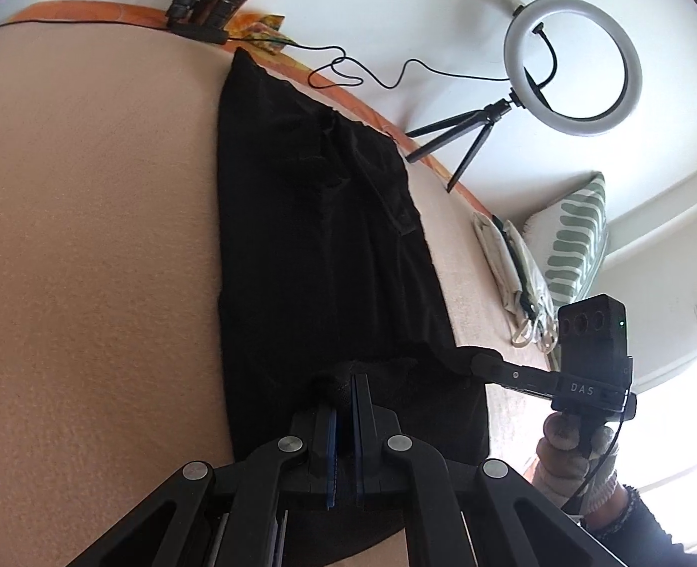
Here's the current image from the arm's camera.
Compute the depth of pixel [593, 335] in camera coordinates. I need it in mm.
207 mm
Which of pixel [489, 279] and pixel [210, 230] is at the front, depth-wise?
pixel [210, 230]
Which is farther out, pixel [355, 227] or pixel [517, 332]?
pixel [517, 332]
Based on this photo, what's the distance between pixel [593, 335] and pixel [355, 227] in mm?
230 mm
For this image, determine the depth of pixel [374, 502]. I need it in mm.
58 mm
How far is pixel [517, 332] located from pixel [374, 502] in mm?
490 mm
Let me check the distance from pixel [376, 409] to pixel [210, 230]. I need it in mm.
130 mm
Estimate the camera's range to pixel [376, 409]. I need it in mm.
89 mm
